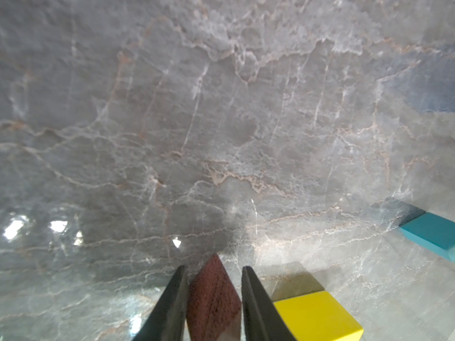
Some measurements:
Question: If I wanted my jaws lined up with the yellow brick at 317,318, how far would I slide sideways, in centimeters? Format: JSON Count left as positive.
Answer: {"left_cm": -6.6}

